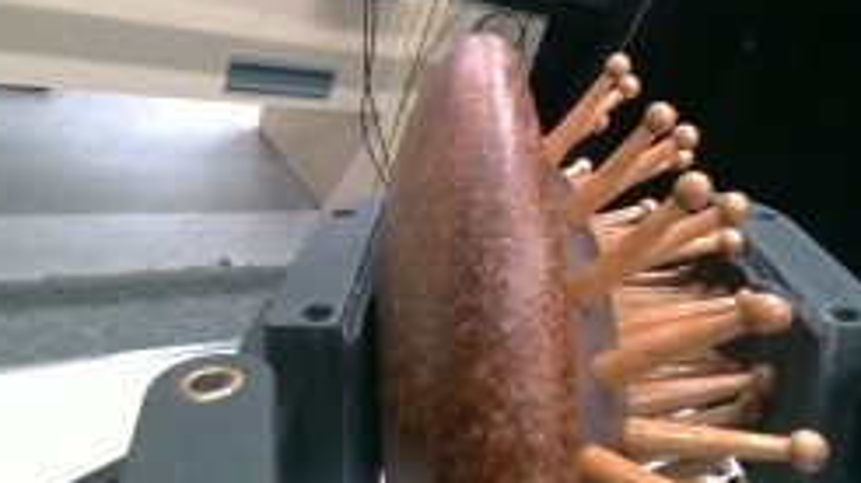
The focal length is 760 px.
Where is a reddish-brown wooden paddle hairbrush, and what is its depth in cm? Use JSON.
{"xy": [565, 397], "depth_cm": 6.7}
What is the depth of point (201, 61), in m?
1.33
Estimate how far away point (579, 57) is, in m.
1.38
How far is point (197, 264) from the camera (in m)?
1.47
